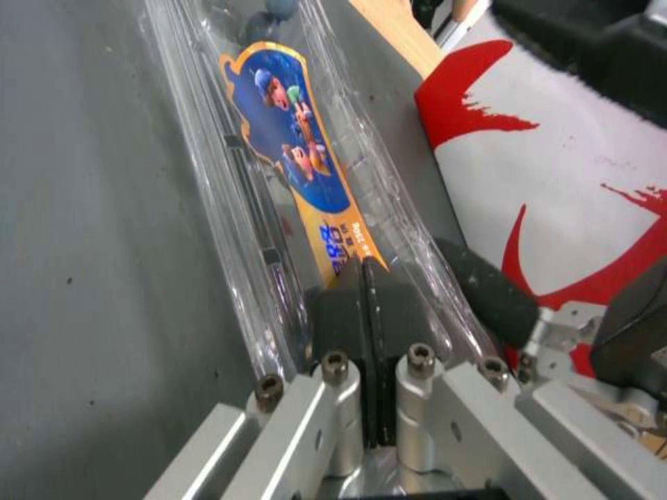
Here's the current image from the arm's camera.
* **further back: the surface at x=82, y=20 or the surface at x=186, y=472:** surface at x=82, y=20
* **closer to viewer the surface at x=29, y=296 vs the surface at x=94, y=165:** surface at x=29, y=296
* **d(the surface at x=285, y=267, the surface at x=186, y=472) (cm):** 8
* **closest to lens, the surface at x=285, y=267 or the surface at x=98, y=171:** surface at x=98, y=171
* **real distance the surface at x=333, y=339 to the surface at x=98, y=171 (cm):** 9
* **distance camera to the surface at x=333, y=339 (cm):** 10
